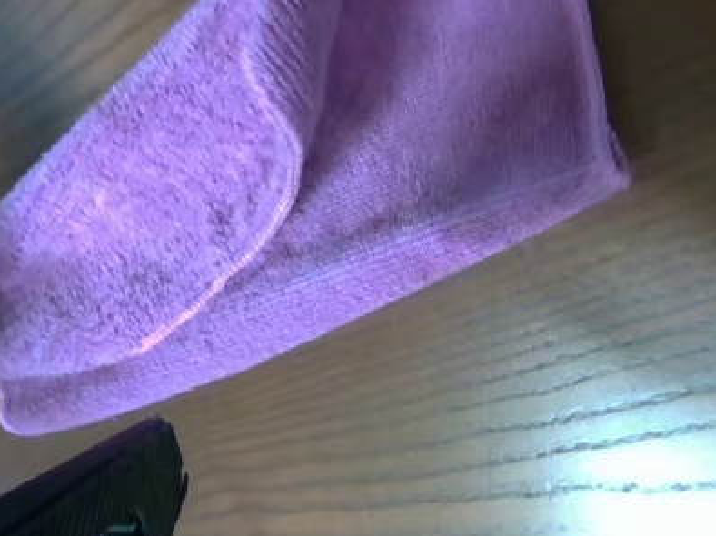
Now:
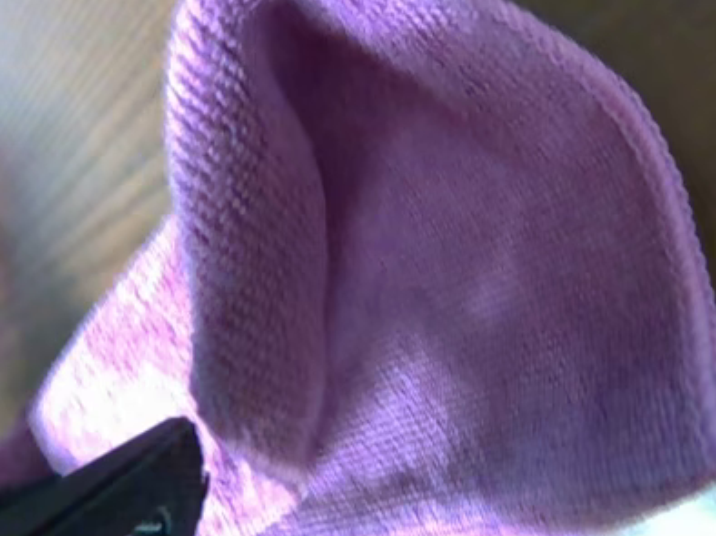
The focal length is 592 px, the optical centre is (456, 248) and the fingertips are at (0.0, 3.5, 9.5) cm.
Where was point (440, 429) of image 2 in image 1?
[404, 184]
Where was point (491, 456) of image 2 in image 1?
[446, 191]
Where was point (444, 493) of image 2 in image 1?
[411, 219]
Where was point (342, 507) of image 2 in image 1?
[323, 249]
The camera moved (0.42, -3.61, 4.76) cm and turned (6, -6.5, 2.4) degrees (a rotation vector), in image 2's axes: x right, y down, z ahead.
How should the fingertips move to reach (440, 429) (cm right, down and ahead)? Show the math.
Match in image 1: (404, 184)
Lens distortion: small
Without the rotation = (404, 184) rotated by (-6, 6.5, -2.4) degrees = (470, 247)
Disparity in y = 247 - 429 = -182 px
Pixels from centre = 247 - 248 = -1 px
Depth = (focal length * move down - pixels from centre * move ahead) / disparity = (592 * (-3.61) - (-1) * 4.76) / (-182) = (-2137.12 - (-4.76)) / (-182) = -2132.36 / (-182) = 11.7 cm
Right of the camera = (x - centre x) * depth / focal length = (440 - 456) * 11.7 / 592 = -0.3 cm
Down from the camera = (y - centre y) * depth / focal length = (429 - 248) * 11.7 / 592 = 3.6 cm
Offset = (right, down, depth) - fingertips = (-0.3, 3.6, 11.7) - (0.0, 3.5, 9.5) = (-0.3, 0.1, 2.2) cm
Between the fingers? no
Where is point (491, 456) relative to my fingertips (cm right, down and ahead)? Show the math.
Match in image 1: (446, 191)
Lens distortion: small
Without the rotation = (446, 191) rotated by (-6, 6.5, -2.4) degrees = (512, 252)
Disparity in y = 252 - 456 = -204 px
Pixels from centre = 252 - 248 = 4 px
Depth = (focal length * move down - pixels from centre * move ahead) / disparity = (592 * (-3.61) - 4 * 4.76) / (-204) = (-2137.12 - 19.04) / (-204) = -2156.16 / (-204) = 10.6 cm
Right of the camera = (x - centre x) * depth / focal length = (491 - 456) * 10.6 / 592 = 0.6 cm
Down from the camera = (y - centre y) * depth / focal length = (456 - 248) * 10.6 / 592 = 3.7 cm
Offset = (right, down, depth) - fingertips = (0.6, 3.7, 10.6) - (0.0, 3.5, 9.5) = (0.6, 0.2, 1.1) cm
Between the fingers? maybe
